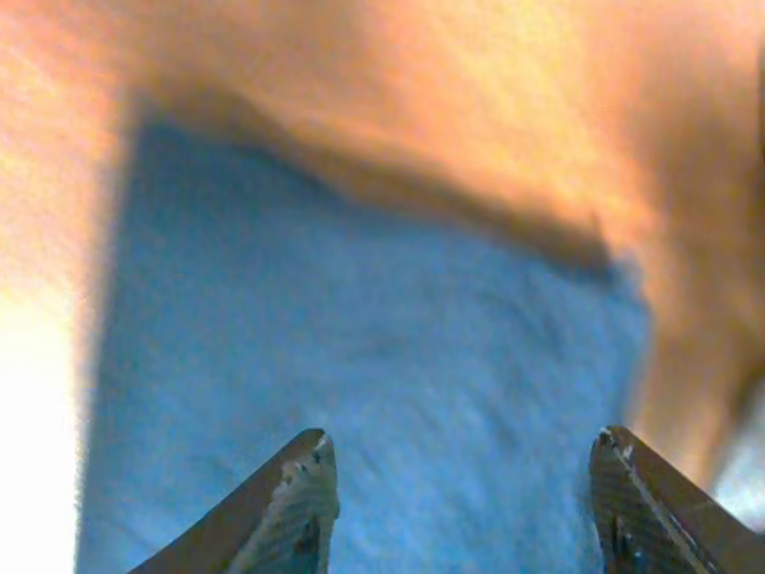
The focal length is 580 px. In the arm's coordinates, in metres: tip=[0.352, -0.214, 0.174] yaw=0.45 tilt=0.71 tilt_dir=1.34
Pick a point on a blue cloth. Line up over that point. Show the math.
Blue cloth: at (311, 312)
Spot straight below the gripper: (267, 355)
Offset right in the image ≈ 0.019 m
Offset up in the image ≈ 0.019 m
Image right, in the arm's axes = (cos(yaw), sin(yaw)) = (cos(0.45), sin(0.45)) = (0.900, 0.435)
Image up, in the arm's axes = (-sin(yaw), cos(yaw)) = (-0.435, 0.900)
Move = offset right × image right + offset up × image up = 0.019 × (0.900, 0.435) + 0.019 × (-0.435, 0.900) = (0.009, 0.025) m
New position = tip + move = (0.352, -0.214) + (0.009, 0.025) = (0.361, -0.189) m
Distance to move = √(0.009² + 0.025²) = 0.027 m
Lined up before moving (within 0.02 m)? 0.027 ≥ 0.02, so no
